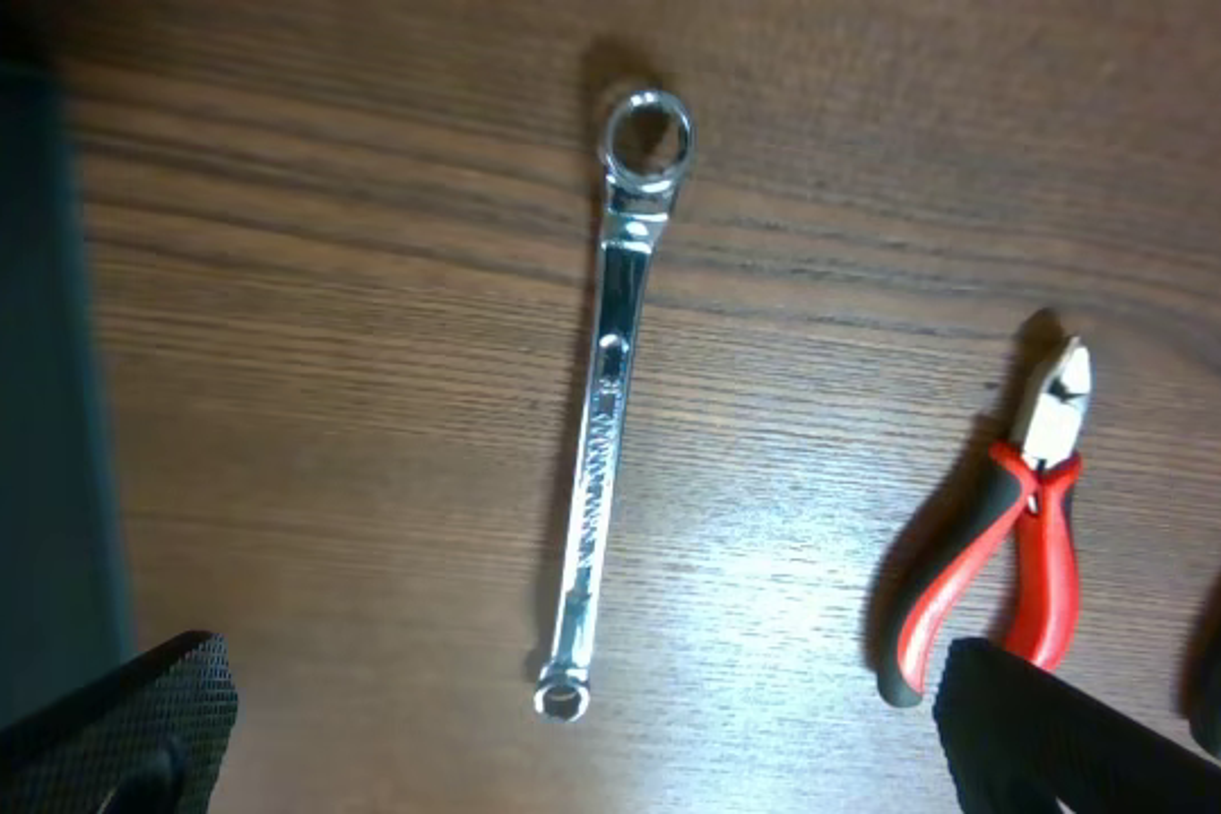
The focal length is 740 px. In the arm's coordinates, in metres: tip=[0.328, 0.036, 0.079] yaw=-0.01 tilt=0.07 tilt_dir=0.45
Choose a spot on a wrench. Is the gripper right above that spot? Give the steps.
Wrench: at (638, 193)
Where the gripper would land: (561, 404)
Offset right in the image ≈ 0.016 m
Offset up in the image ≈ 0.050 m
Image right, in the arm's axes = (cos(yaw), sin(yaw)) = (cos(-0.01), sin(-0.01)) = (1.000, -0.010)
Image up, in the arm's axes = (-sin(yaw), cos(yaw)) = (0.010, 1.000)
Move = offset right · image right + offset up · image up = 0.016 · (1.000, -0.010) + 0.050 · (0.010, 1.000) = (0.017, 0.050) m
Goal = tip + move = (0.328, 0.036) + (0.017, 0.050) = (0.345, 0.086) m
Distance to move = √(0.017² + 0.050²) = 0.053 m
Lined up (within 0.02 m)? 0.053 ≥ 0.02, so no
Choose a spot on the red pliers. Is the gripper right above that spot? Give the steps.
Red pliers: at (1025, 494)
Where the gripper would land: (561, 404)
Offset right in the image ≈ 0.114 m
Offset up in the image ≈ -0.021 m
Image right, in the arm's axes = (cos(yaw), sin(yaw)) = (cos(-0.01), sin(-0.01)) = (1.000, -0.010)
Image up, in the arm's axes = (-sin(yaw), cos(yaw)) = (0.010, 1.000)
Move = offset right · image right + offset up · image up = 0.114 · (1.000, -0.010) + (-0.021) · (0.010, 1.000) = (0.114, -0.022) m
Goal = tip + move = (0.328, 0.036) + (0.114, -0.022) = (0.442, 0.014) m
Distance to move = √(0.114² + (-0.022)²) = 0.116 m
Lined up (within 0.02 m)? 0.116 ≥ 0.02, so no
